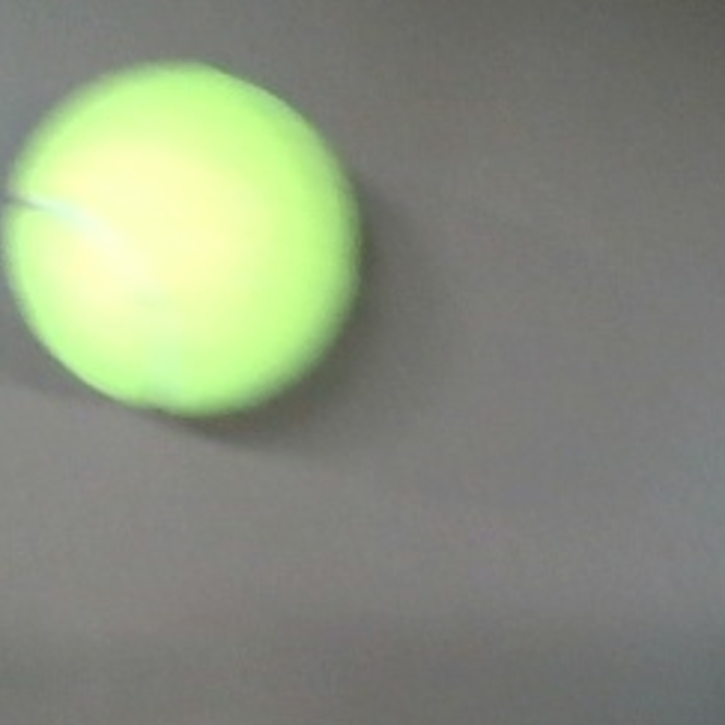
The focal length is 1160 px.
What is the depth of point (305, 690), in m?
0.258
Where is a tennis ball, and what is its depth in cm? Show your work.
Pixel: (180, 213)
Edges: (88, 380), (276, 97)
Span in the image = √((276 - 88)² + (380 - 97)²) = 340 px
True span ≈ 6.6 cm
Depth = focal length × true span / span in the image = 1160 × 6.6 / 340 = 22.5 cm
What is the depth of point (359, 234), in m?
0.258
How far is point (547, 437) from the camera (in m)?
0.258
